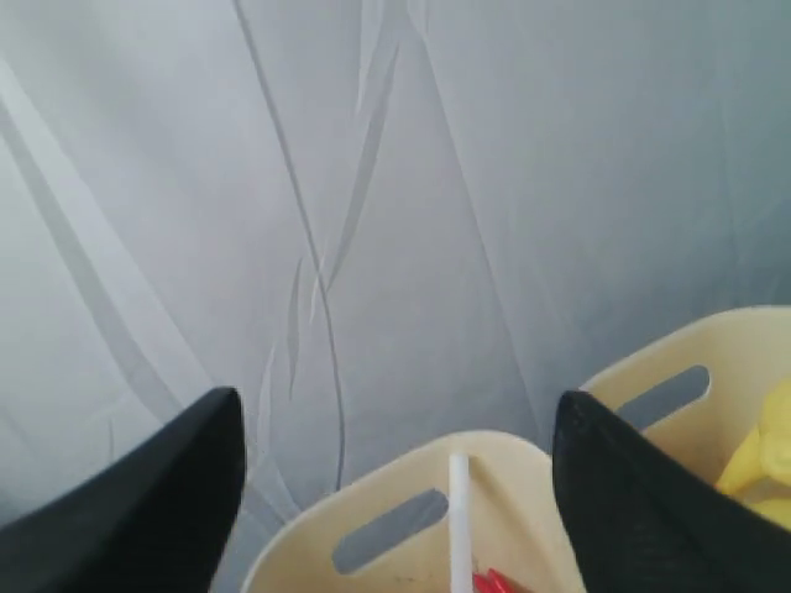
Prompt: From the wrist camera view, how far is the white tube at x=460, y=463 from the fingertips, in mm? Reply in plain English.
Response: From the fingertips, the distance to the white tube at x=460, y=463 comes to 257 mm.

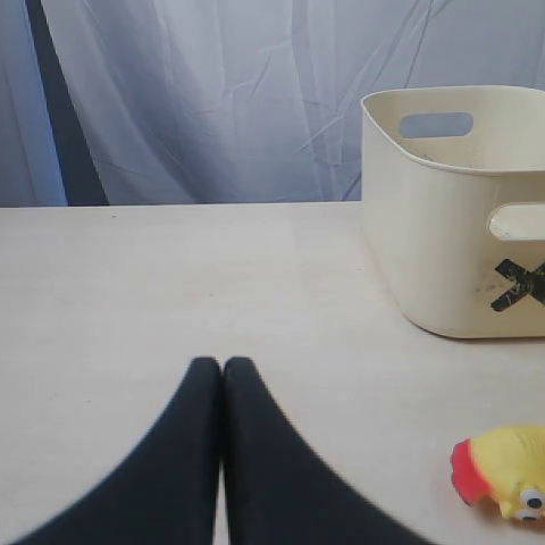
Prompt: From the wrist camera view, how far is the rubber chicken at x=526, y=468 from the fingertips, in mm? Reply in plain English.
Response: From the fingertips, the distance to the rubber chicken at x=526, y=468 comes to 246 mm.

